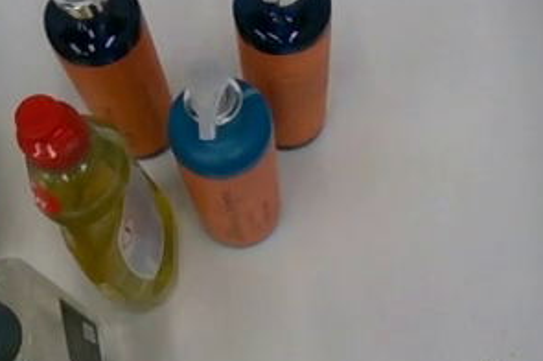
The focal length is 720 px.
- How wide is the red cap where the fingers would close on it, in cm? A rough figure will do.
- 3 cm.
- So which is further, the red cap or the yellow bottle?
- The yellow bottle.
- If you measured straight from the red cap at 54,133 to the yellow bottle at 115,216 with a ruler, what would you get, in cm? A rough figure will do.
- 7 cm.
